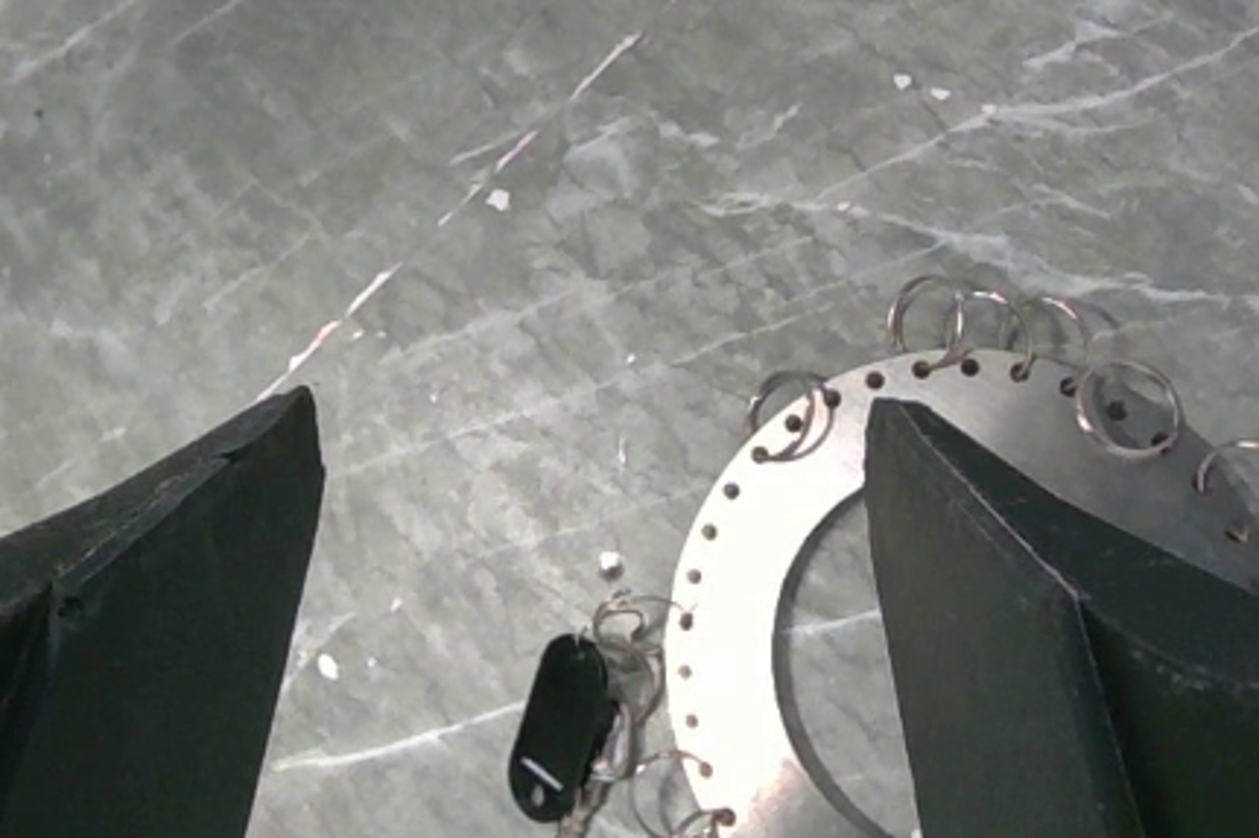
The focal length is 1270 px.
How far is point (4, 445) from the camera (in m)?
0.446
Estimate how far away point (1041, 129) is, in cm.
30.5
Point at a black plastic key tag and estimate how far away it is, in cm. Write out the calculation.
Pixel: (571, 710)
Edges: (534, 820), (593, 643)
Span in the image = √((593 - 534)² + (820 - 643)²) = 187 px
Physical span ≈ 4.7 cm
Distance from the camera = focal length · physical span / span in the image = 1270 · 4.7 / 187 = 31.9 cm
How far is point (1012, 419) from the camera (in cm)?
28.9
